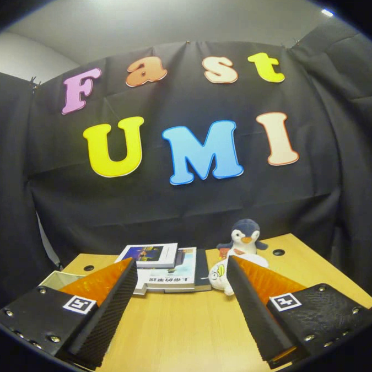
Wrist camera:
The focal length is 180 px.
Query: Quick check: how far is the plush penguin located at column 244, row 239 from the small white toy located at column 219, row 277?
A. 4.5 inches B. 6.7 inches
Result: B
Query: Tell me how far into the scene point column 301, row 270 sits, measured from the camera.
A. 19.2 inches B. 7.4 inches C. 11.9 inches
Result: A
Query: Judging by depth only, is the small white toy located at column 219, row 277 nearer to the viewer than point column 126, row 72?
A. No B. Yes
Result: B
Query: I'd like the distance from the camera to point column 176, row 147.
A. 47.0 inches B. 33.4 inches C. 23.7 inches
Result: B
Query: What's the distance to the plush penguin located at column 244, row 239 from the camera position?
A. 12.2 inches B. 22.4 inches
Result: B
Query: How far does point column 233, row 143 lie from the point of view of this shot?
A. 32.6 inches B. 64.6 inches
Result: A
